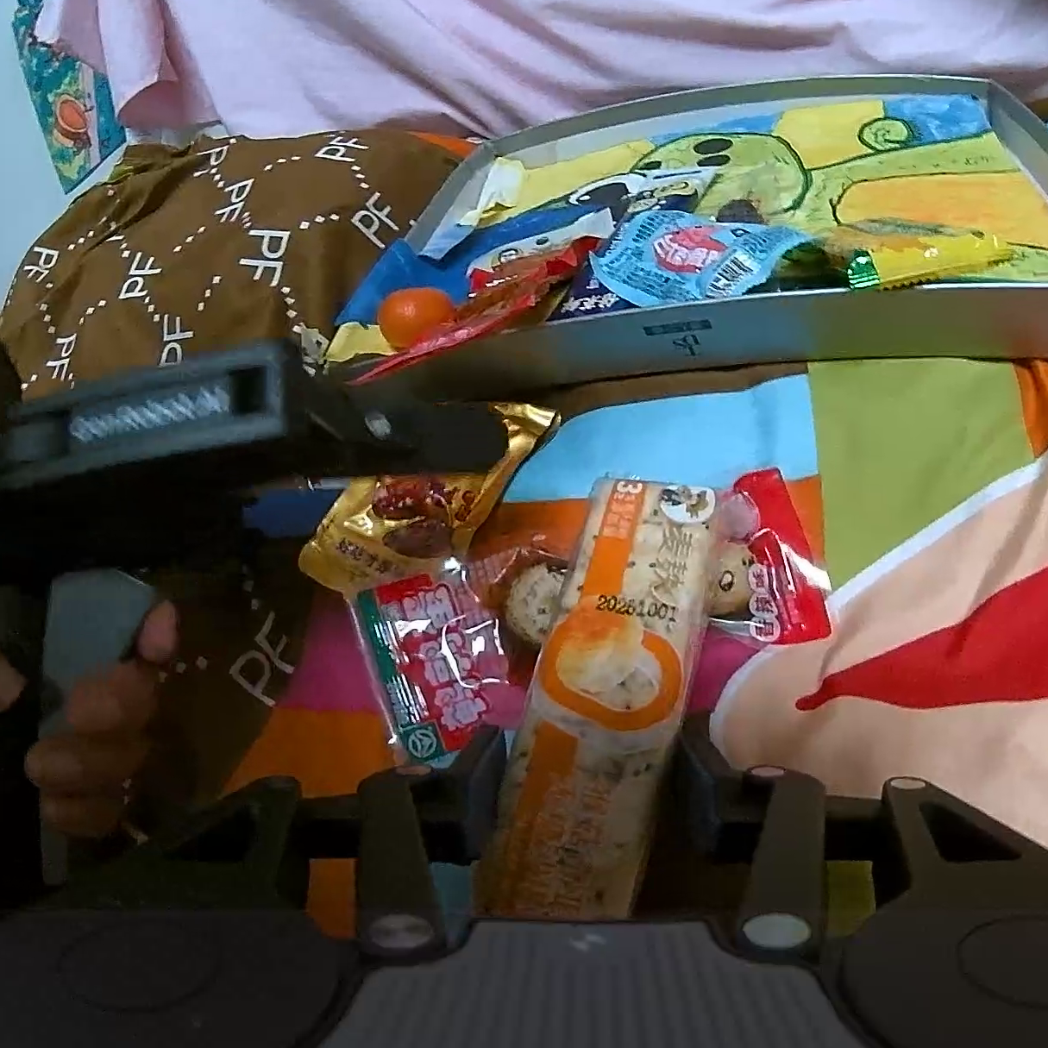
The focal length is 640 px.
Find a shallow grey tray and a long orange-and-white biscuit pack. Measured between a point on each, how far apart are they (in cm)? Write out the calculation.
Shallow grey tray: at (844, 329), depth ≈ 19.1 cm
Long orange-and-white biscuit pack: at (602, 674), depth ≈ 12.9 cm
Offset in the image plane ≈ 13.4 cm
Depth offset = 19.1 - 12.9 = 6.2 cm
Distance = √(offset in the image plane² + depth offset²) = √(13.4² + 6.2²) = 14.8 cm
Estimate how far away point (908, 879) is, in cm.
6.3
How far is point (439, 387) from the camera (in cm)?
25.8
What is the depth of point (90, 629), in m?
0.12
